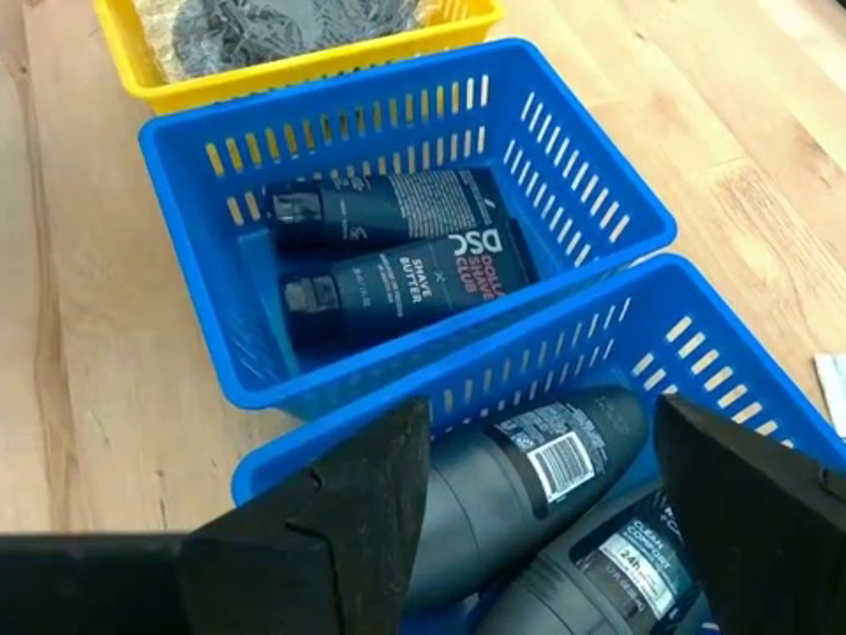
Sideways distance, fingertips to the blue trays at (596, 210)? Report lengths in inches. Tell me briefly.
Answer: 1.3 inches to the right, roughly.
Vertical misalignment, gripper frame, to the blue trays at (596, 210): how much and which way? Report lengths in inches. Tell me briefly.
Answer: 0.7 inches up in the tool frame.
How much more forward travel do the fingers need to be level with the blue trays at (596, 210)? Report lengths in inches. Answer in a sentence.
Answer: The blue trays at (596, 210) are 5.0 inches ahead.
